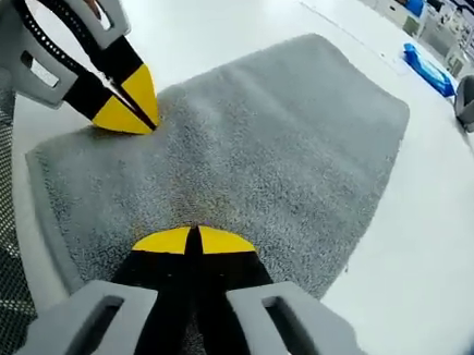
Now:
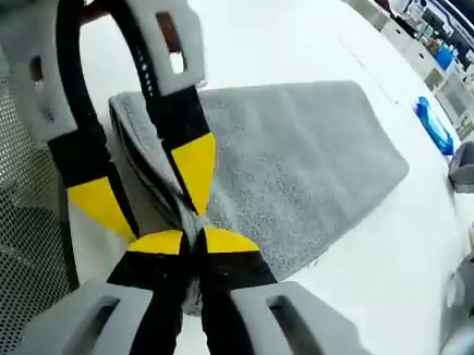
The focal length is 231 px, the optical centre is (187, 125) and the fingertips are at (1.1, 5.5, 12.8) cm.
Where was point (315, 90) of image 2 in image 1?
[278, 53]
